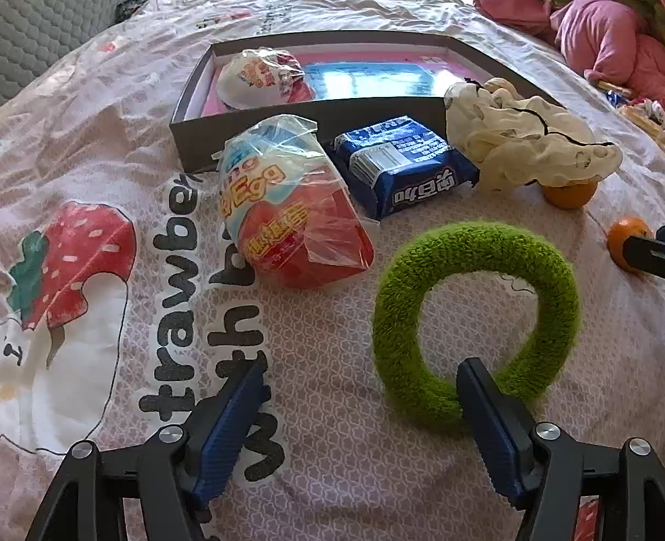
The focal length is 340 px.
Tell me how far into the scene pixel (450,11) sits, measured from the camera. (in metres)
It's roughly 0.61 metres from the lens.

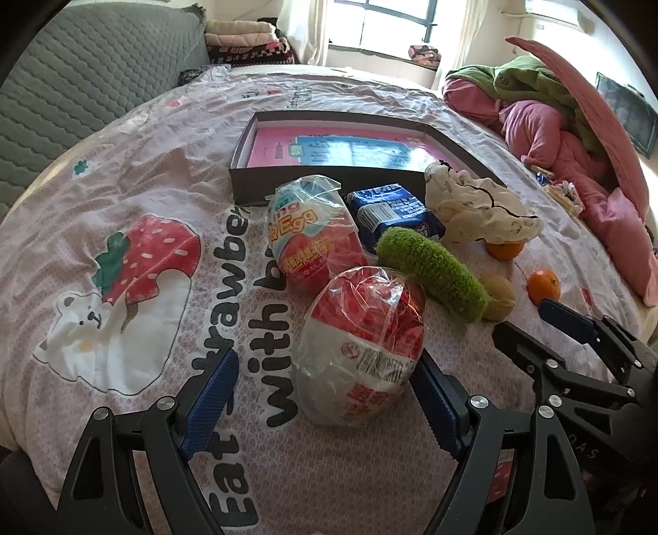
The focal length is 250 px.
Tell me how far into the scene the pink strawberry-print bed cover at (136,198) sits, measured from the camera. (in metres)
It's roughly 0.20 metres from the lens.

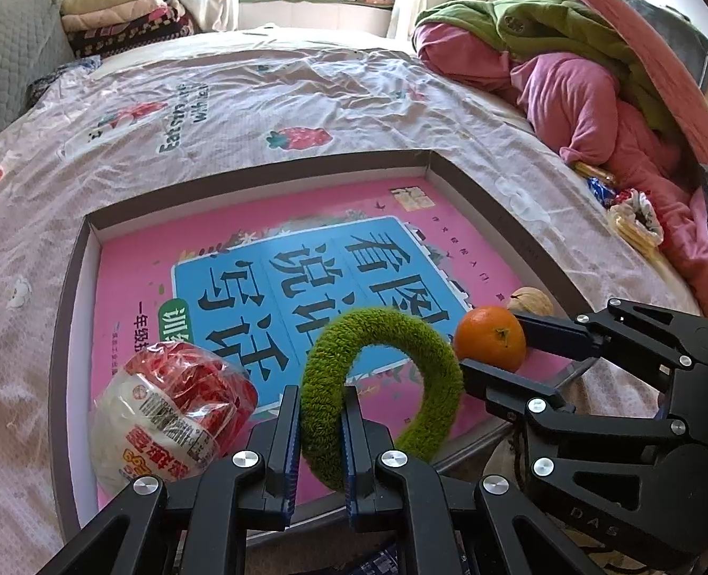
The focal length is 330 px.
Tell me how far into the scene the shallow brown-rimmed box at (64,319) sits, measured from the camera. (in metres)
It's roughly 0.13 metres from the lens.

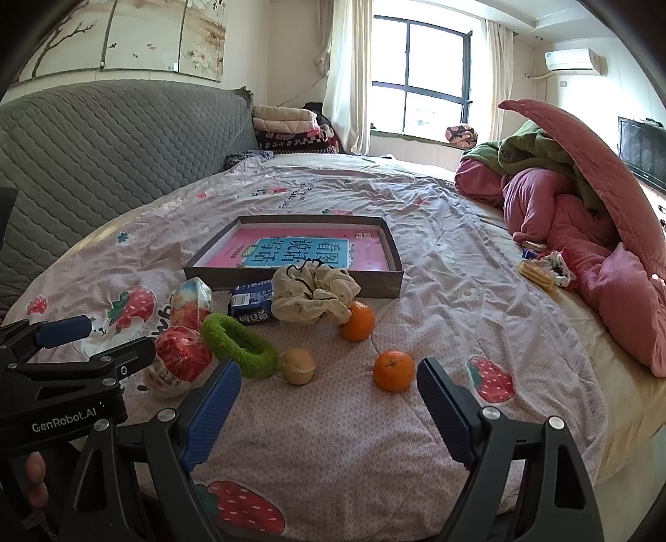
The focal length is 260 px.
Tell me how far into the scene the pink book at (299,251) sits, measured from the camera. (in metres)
It's roughly 0.42 metres from the lens.

